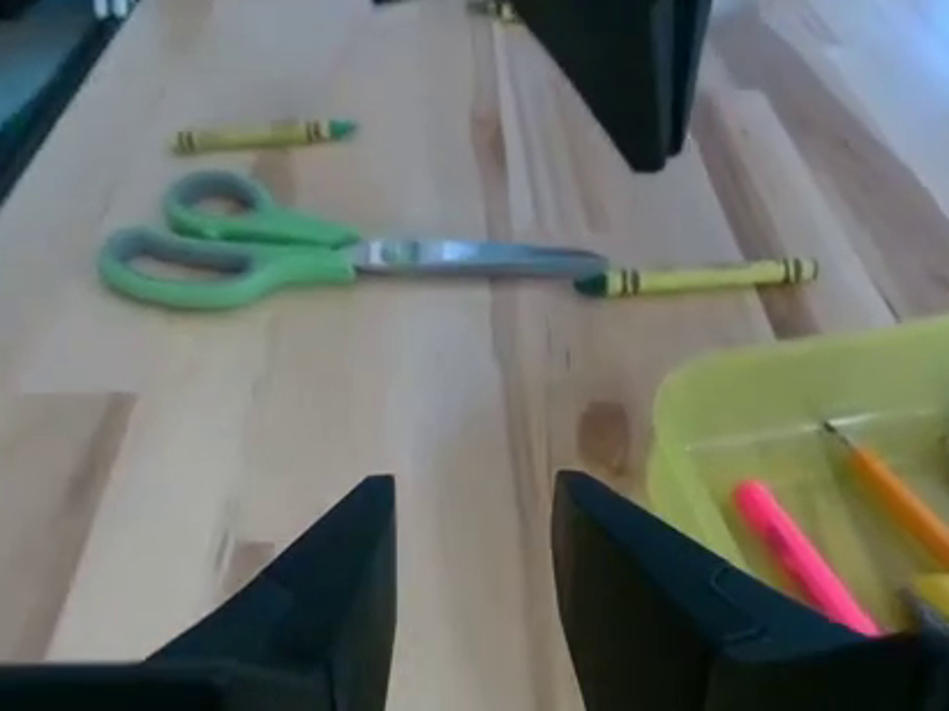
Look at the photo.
### Suppose the image is rotated 180 degrees. Which of the scissors at pixel (x=275, y=248) or the pink marker at pixel (x=758, y=504) would end up nearer the bottom edge?
the scissors

### If someone who confuses left with right were asked to point at the object on the right here, which would they point at, the pink marker at pixel (x=758, y=504) or the scissors at pixel (x=275, y=248)?
the scissors

### If the robot grabbed the pink marker at pixel (x=758, y=504) when it meant to grab the scissors at pixel (x=275, y=248), did it err to the right or left?
right

